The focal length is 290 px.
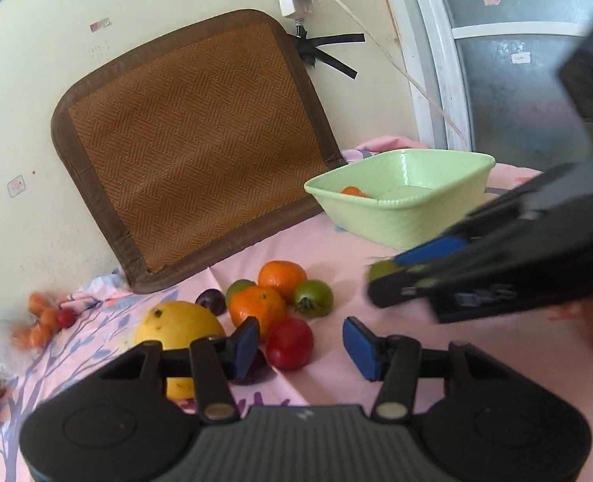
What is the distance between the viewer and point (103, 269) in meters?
0.378

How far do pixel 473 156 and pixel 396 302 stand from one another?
9.15 inches

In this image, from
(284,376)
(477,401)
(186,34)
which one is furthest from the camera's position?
(186,34)

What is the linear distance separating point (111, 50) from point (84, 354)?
40.3 centimetres

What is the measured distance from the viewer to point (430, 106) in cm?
53.9

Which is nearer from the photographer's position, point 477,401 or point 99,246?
point 477,401

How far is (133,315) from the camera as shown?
284mm

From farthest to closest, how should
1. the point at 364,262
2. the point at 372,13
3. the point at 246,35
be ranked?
1. the point at 372,13
2. the point at 246,35
3. the point at 364,262

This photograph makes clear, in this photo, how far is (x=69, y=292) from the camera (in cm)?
35.3

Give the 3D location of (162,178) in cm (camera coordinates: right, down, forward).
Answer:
(-18.7, -8.9, 37.3)

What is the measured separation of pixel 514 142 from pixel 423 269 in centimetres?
50.0

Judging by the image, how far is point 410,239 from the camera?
0.238 metres

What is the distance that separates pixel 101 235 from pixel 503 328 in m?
0.479

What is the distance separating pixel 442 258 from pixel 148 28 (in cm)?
47.0

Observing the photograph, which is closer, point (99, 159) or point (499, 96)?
point (99, 159)

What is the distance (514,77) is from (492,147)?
0.529ft

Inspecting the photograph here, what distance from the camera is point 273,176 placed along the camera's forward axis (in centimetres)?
45.2

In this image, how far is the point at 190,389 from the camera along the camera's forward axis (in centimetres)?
14.4

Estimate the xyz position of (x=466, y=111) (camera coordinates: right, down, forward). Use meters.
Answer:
(0.337, -0.265, 0.471)

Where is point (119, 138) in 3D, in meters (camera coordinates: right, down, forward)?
(-0.244, -0.144, 0.332)

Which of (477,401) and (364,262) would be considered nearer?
(477,401)

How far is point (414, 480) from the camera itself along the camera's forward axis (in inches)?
1.39

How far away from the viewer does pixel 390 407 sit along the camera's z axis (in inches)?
2.31
